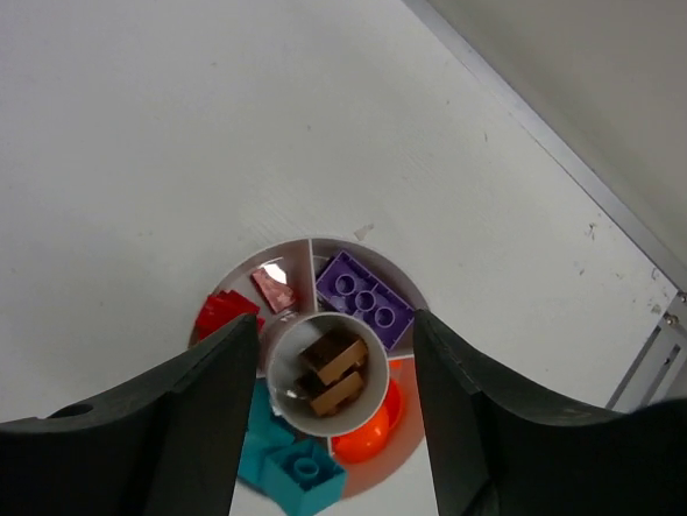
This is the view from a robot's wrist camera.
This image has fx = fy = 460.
[request] From the camera's point of view, is the point at column 303, row 451 or the purple brick at column 365, row 297 farther away?
(1) the purple brick at column 365, row 297 (2) the point at column 303, row 451
[reply] (1) the purple brick at column 365, row 297
[request] What's the front-to-back distance from the point at column 290, row 170 to the metal rail at column 675, row 318, relative to the camera?
(1) 0.01 meters (2) 0.04 meters (3) 0.02 meters (4) 0.09 meters
[reply] (4) 0.09 meters
[request] How far is the point at column 280, row 141 from me, looking through this camera?
(1) 0.62 meters (2) 0.36 meters
[reply] (2) 0.36 meters
[request] Which lies at a shorter distance from the camera: the point at column 654, row 4 or the point at column 448, row 103?
(1) the point at column 654, row 4 (2) the point at column 448, row 103
[reply] (1) the point at column 654, row 4
[request] camera to the point at column 311, row 343 distance pls
(1) 1.17 meters (2) 0.55 meters (3) 2.47 meters (4) 0.26 meters
[reply] (4) 0.26 meters
[request] Depth to the point at column 352, row 383, please.
(1) 0.45 meters (2) 0.26 meters (3) 0.09 meters (4) 0.15 meters
[reply] (2) 0.26 meters
[request] I want to know how far the purple brick at column 365, row 297 is from the point at column 280, row 141.
(1) 0.31 meters (2) 0.64 meters (3) 0.15 meters (4) 0.07 meters
[reply] (3) 0.15 meters
